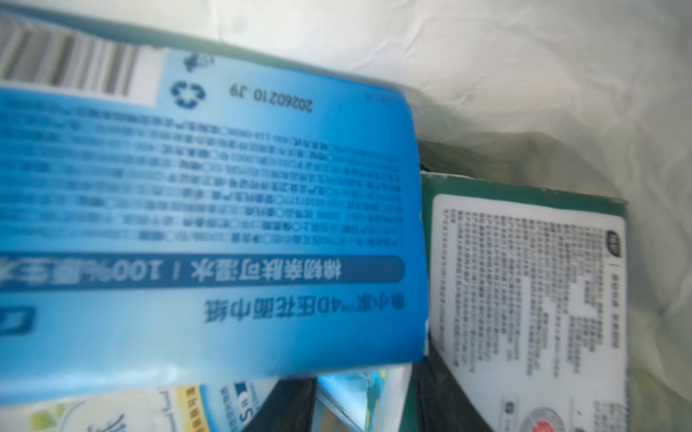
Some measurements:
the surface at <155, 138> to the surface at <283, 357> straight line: 63 millimetres.
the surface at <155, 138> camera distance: 62 millimetres.
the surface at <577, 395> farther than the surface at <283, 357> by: 21 millimetres.
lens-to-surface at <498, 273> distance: 87 millimetres.
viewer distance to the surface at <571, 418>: 86 millimetres.
